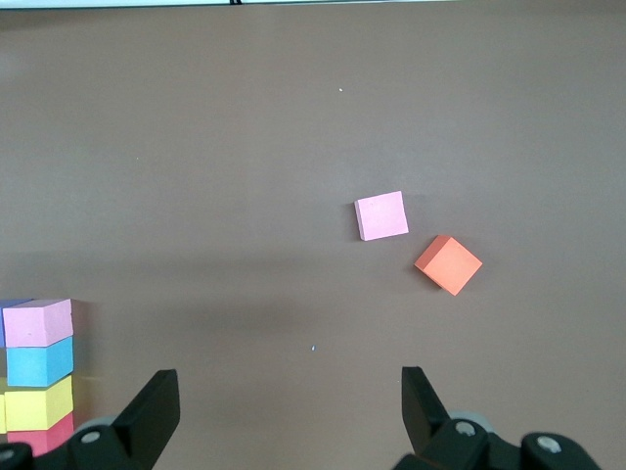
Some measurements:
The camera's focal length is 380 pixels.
Depth estimate for the spot at pixel column 499, row 79, please. (Unit: cm) 57.7 cm
Is there a loose pink block in view? Write 1 for yes and 0 for no. 1
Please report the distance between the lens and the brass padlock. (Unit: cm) no brass padlock visible
At which pixel can you see the orange block, and how far away, in cm? column 449, row 265, 53.6 cm
i need the depth for the spot at pixel column 60, row 345
(Unit: cm) 59.6 cm
